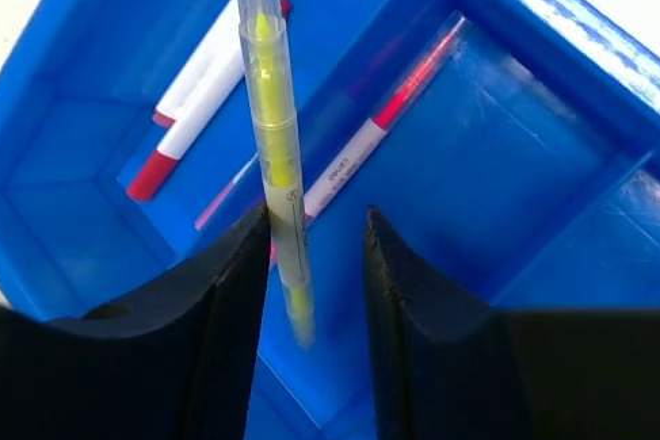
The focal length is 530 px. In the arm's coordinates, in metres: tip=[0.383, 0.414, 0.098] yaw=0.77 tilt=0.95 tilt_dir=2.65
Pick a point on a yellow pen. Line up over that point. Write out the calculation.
Yellow pen: at (273, 130)
Spot straight below the gripper: (315, 217)
Gap right in the picture ≈ 0.004 m
Gap up in the picture ≈ 0.023 m
Picture right, in the arm's axes = (cos(yaw), sin(yaw)) = (cos(0.77), sin(0.77)) = (0.718, 0.696)
Picture up, in the arm's axes = (-sin(yaw), cos(yaw)) = (-0.696, 0.718)
Move = gap right × picture right + gap up × picture up = 0.004 × (0.718, 0.696) + 0.023 × (-0.696, 0.718) = (-0.013, 0.019) m
Goal = tip + move = (0.383, 0.414) + (-0.013, 0.019) = (0.370, 0.433) m
Length of the move = √((-0.013)² + 0.019²) = 0.023 m
Lined up already (within 0.02 m)? 0.023 ≥ 0.02, so no
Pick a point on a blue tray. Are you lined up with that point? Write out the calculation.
Blue tray: at (609, 69)
Spot straight below the gripper: (315, 217)
Gap right in the picture ≈ 0.074 m
Gap up in the picture ≈ 0.036 m
Picture right, in the arm's axes = (cos(yaw), sin(yaw)) = (cos(0.77), sin(0.77)) = (0.718, 0.696)
Picture up, in the arm's axes = (-sin(yaw), cos(yaw)) = (-0.696, 0.718)
Move = gap right × picture right + gap up × picture up = 0.074 × (0.718, 0.696) + 0.036 × (-0.696, 0.718) = (0.028, 0.077) m
Goal = tip + move = (0.383, 0.414) + (0.028, 0.077) = (0.411, 0.491) m
Length of the move = √(0.028² + 0.077²) = 0.082 m
Lined up (within 0.02 m)? 0.082 ≥ 0.02, so no
